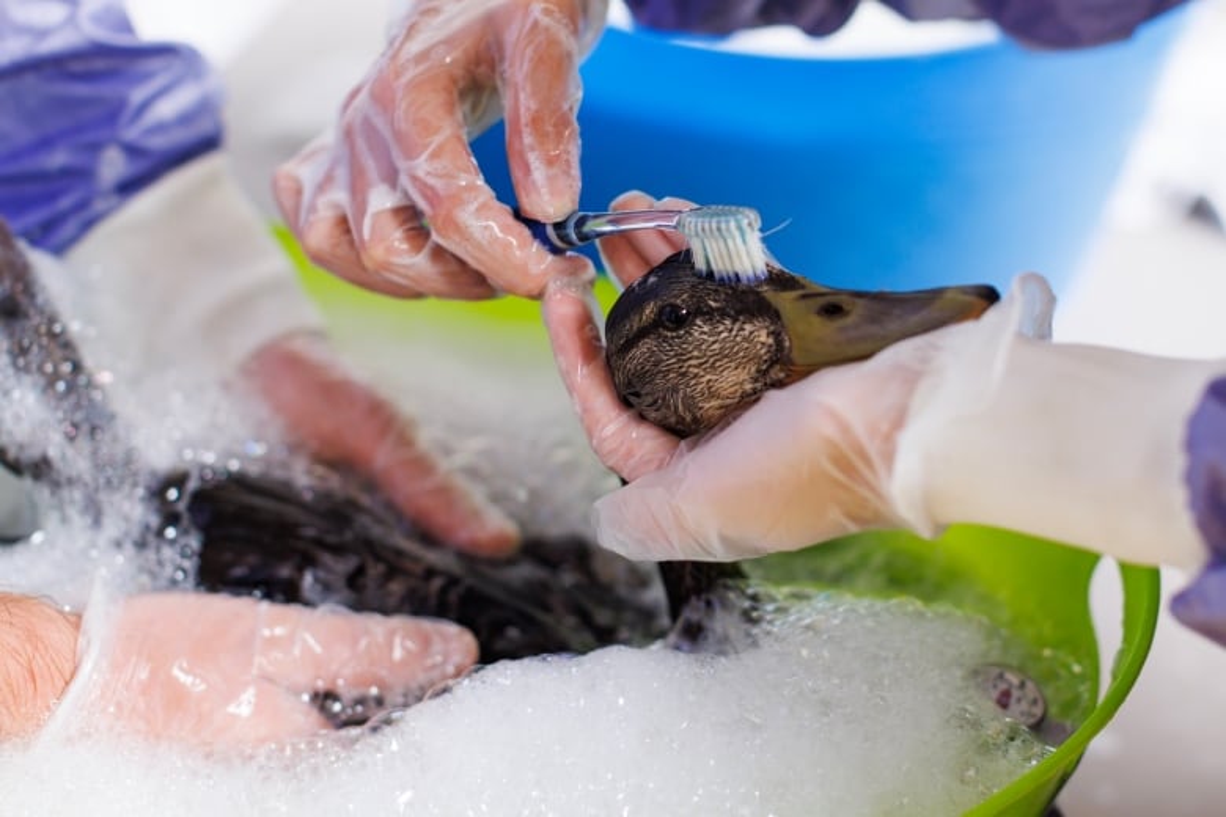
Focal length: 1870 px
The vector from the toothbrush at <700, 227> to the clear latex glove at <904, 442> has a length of 4 in.
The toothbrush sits 22 in from the camera.
